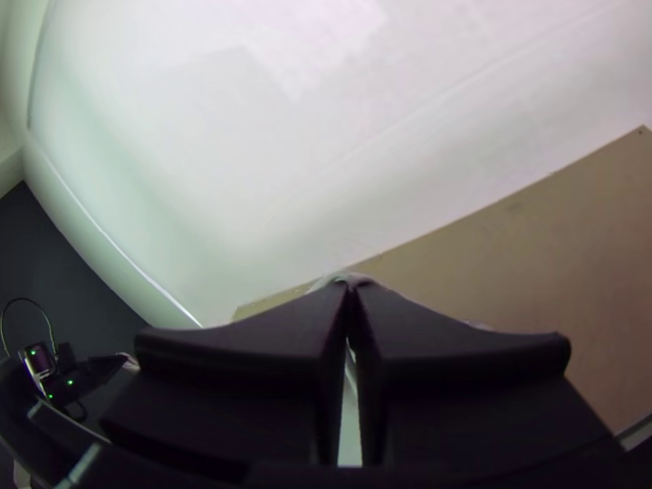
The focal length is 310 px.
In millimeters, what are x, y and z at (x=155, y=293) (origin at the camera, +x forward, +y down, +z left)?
(1263, 244, 780)

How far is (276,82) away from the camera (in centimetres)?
51.4

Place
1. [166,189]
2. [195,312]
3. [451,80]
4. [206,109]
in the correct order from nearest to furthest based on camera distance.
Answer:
[451,80] < [206,109] < [166,189] < [195,312]

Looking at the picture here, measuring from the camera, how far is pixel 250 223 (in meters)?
0.769

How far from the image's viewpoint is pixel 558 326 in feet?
0.931

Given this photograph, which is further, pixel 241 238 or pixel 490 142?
pixel 241 238

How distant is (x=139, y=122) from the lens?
2.179ft

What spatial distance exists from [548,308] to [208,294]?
104.2cm

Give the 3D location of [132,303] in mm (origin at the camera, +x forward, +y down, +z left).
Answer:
(1495, 364, 1091)

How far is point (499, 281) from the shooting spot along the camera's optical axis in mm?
400

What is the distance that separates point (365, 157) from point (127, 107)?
2.102 feet

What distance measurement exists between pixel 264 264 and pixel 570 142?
788 millimetres

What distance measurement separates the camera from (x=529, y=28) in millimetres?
321

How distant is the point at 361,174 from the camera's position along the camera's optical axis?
590 millimetres

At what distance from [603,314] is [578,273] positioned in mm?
74

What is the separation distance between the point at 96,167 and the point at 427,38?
3.515 feet

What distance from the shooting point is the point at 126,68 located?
565 mm

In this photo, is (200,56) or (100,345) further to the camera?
(100,345)

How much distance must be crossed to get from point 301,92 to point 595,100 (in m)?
0.546

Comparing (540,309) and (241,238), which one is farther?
(241,238)

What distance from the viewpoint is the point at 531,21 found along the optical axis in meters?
0.312

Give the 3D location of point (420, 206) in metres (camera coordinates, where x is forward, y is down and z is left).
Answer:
(0.595, -0.075, -0.187)

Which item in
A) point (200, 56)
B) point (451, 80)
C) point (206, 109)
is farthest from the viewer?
point (206, 109)
